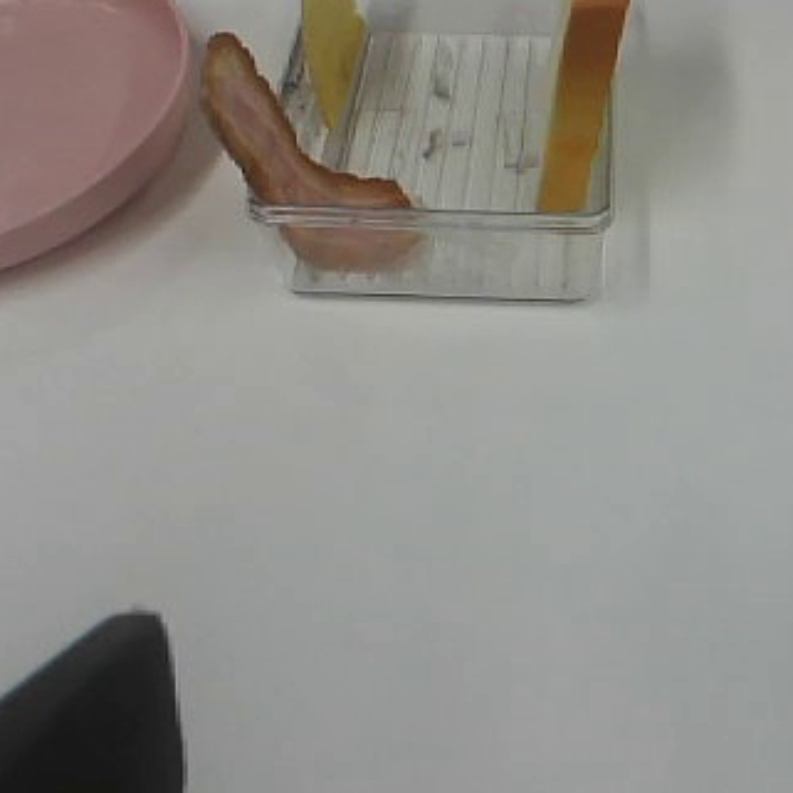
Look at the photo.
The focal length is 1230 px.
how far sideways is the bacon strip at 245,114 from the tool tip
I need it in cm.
Around 10.0 centimetres left.

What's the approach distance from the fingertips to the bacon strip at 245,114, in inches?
13.3 inches or so.

